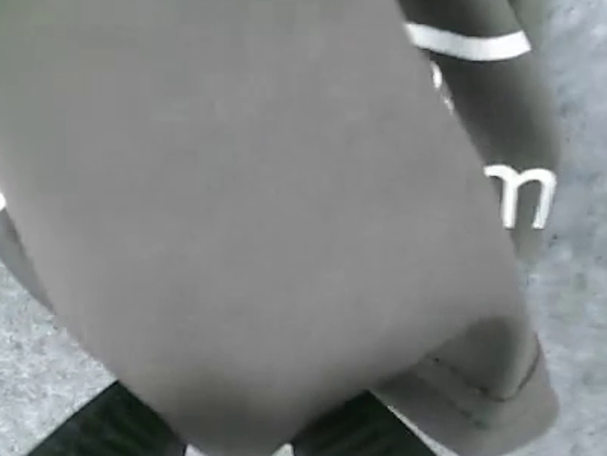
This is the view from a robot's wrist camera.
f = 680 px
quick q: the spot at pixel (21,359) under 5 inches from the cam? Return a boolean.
False
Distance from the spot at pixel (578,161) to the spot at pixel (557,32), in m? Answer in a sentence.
The spot at pixel (578,161) lies at a distance from the spot at pixel (557,32) of about 0.03 meters.
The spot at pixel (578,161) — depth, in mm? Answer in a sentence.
The spot at pixel (578,161) appears at a camera distance of 163 millimeters.
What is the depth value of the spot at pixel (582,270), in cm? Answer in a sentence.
From the lens, the spot at pixel (582,270) is about 18 centimeters away.
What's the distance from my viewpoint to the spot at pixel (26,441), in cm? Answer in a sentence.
The spot at pixel (26,441) has a depth from the camera of 21 centimeters.
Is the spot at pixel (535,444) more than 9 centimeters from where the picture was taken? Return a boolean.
True
